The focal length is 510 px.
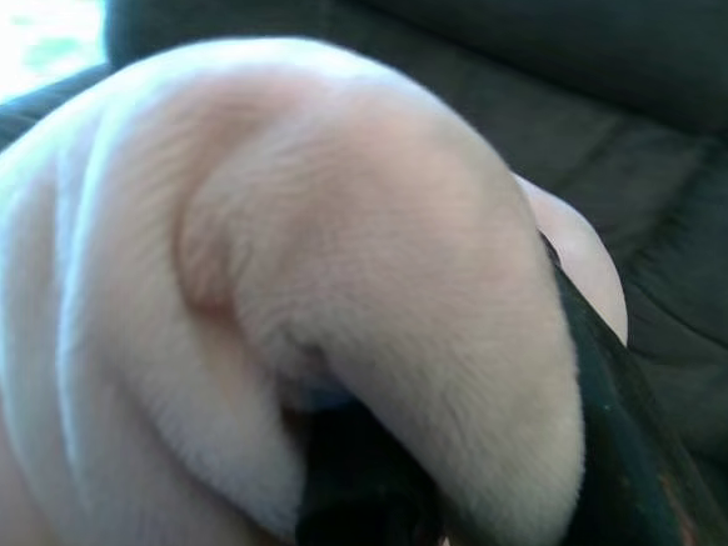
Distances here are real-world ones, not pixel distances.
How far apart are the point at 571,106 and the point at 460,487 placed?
0.515 metres

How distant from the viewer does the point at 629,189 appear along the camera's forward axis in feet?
1.676

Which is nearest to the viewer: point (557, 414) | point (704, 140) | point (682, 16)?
point (557, 414)

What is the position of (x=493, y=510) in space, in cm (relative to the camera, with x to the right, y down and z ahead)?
(1.4, 2.6, 5.5)

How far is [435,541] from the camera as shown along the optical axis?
0.058 meters

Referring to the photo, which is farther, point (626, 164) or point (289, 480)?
point (626, 164)

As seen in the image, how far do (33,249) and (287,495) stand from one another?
0.146 ft

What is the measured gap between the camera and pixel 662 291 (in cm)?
54.4

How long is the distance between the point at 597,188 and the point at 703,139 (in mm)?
111

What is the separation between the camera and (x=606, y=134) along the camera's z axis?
496 mm

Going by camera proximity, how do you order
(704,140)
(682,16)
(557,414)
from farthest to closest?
(704,140) > (682,16) > (557,414)

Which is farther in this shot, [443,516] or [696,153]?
[696,153]

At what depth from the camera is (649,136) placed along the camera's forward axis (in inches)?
19.40

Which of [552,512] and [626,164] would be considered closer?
[552,512]

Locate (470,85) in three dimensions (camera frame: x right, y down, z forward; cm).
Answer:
(10.8, -18.9, 49.5)

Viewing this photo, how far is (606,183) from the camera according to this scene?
51.1 cm

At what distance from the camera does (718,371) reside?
1.806ft

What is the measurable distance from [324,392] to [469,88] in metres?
0.494

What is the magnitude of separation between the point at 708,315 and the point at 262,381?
2.011 ft

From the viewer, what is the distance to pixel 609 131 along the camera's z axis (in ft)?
1.624

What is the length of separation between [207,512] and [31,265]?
3.8 centimetres

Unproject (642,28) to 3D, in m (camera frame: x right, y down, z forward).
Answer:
(0.245, -0.216, 0.426)

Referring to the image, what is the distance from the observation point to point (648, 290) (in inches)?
21.63
